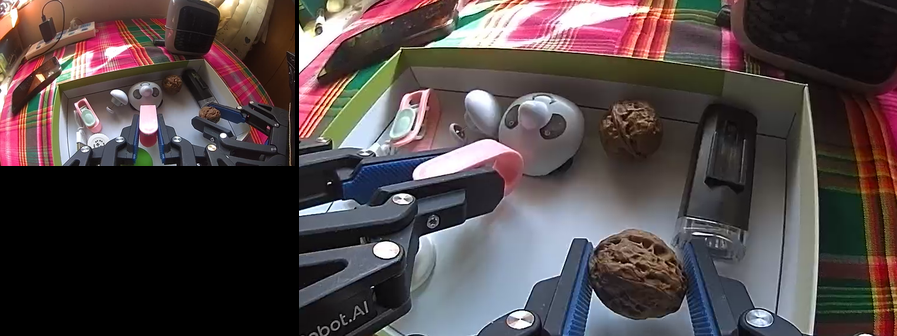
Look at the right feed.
**open gripper how much for the walnut @ (631, 128)?
Options: 2.7 centimeters | 5.3 centimeters | 10.5 centimeters**
2.7 centimeters

